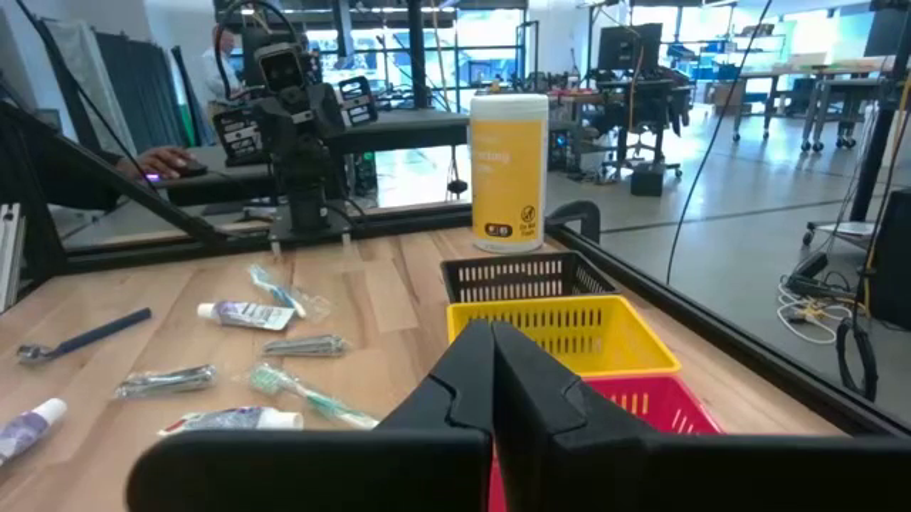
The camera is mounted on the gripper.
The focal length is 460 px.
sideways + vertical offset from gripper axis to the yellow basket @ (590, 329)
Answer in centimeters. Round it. right by 11 / down by 15
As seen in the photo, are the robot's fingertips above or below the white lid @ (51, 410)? Above
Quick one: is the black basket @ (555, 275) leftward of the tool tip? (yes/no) No
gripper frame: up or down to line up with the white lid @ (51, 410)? down
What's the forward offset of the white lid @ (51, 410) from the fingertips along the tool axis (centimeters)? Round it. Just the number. 19
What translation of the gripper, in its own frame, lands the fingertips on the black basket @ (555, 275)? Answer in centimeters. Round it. right by 10 / down by 14 / forward by 38
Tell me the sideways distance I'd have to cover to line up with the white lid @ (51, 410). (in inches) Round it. left by 12
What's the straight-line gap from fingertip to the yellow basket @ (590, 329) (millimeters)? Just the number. 319
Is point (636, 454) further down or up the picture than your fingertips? Down
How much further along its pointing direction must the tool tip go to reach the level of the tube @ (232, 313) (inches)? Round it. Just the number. 13
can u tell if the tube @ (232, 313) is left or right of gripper left
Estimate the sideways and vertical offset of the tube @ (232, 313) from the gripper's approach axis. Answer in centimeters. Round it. left by 24 / down by 17
